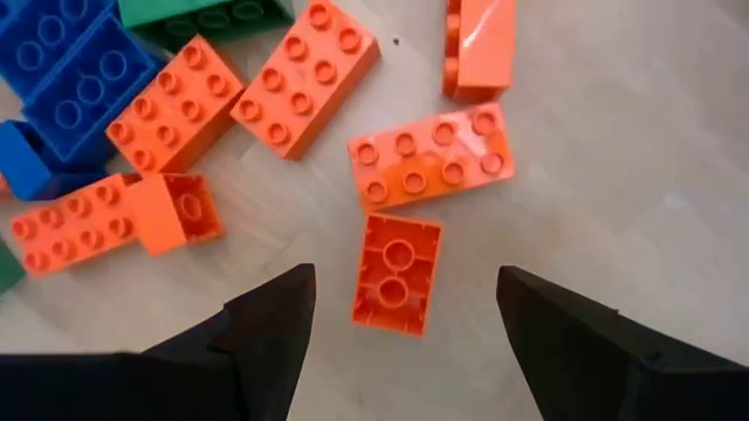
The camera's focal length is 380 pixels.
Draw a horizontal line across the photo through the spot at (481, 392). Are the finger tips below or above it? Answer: Above.
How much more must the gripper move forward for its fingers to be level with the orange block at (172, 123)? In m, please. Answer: 0.069 metres.
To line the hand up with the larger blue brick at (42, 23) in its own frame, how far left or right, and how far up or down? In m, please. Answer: Left: 0.157 metres / up: 0.076 metres.
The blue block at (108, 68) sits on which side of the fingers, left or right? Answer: Left.
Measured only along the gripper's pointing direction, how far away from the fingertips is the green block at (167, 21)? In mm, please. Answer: 72 millimetres.
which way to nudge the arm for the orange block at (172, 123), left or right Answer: Left.
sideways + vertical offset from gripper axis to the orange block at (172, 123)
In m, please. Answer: Left: 0.098 metres / up: 0.035 metres.
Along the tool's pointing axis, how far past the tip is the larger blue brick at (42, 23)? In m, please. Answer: 0.087 metres.
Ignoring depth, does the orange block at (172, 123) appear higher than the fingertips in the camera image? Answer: Yes.
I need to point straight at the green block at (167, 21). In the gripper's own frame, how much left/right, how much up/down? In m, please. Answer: Left: 0.095 metres / up: 0.075 metres.
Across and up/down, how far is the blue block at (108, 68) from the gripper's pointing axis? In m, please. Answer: Left: 0.127 metres / up: 0.057 metres.
